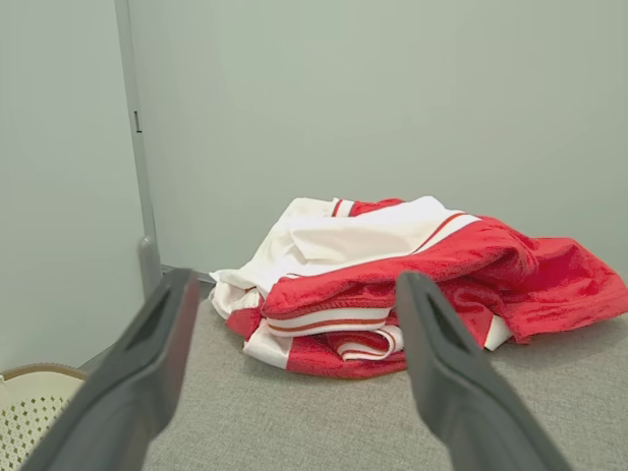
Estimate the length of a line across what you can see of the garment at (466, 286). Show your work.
True span ≈ 32.7 cm
Endpoints: (215, 288), (624, 285)
Apparent span = √((624 - 215)² + (288 - 285)²) = 409 px
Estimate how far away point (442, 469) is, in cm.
28.2
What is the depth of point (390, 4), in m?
0.782
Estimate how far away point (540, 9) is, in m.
0.707
